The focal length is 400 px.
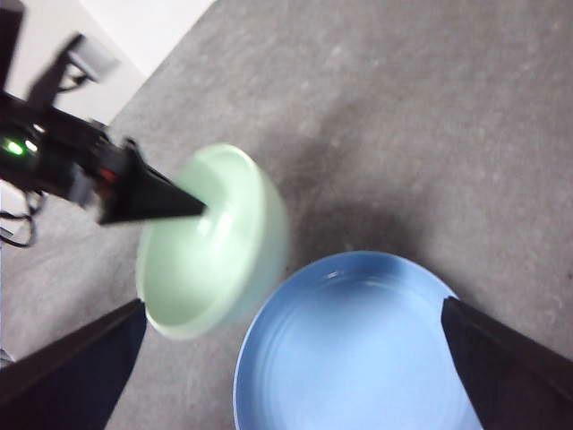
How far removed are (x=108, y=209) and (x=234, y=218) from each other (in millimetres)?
104

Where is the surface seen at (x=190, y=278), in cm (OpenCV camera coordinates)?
(-9.2, 5.7, 35.9)

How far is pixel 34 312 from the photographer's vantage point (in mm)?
567

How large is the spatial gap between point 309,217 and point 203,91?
1.243 feet

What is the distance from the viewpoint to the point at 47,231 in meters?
0.672

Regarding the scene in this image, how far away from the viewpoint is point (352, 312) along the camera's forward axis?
351 millimetres

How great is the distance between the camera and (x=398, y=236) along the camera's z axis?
38.1cm

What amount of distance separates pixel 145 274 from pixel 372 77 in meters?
0.369

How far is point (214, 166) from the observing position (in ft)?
1.166

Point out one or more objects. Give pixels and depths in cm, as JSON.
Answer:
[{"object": "bowl", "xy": [209, 247], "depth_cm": 37.0}, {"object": "plate", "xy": [359, 350], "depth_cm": 33.2}]

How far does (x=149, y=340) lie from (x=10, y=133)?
0.852ft

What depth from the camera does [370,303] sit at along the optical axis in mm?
349

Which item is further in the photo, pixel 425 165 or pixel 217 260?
pixel 425 165

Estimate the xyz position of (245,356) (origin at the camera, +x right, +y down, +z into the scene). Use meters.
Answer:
(-0.041, 0.123, 0.349)

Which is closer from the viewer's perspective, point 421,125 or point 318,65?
point 421,125

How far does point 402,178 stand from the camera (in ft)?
1.359

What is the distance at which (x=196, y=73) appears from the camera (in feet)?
2.468

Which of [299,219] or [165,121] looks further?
[165,121]
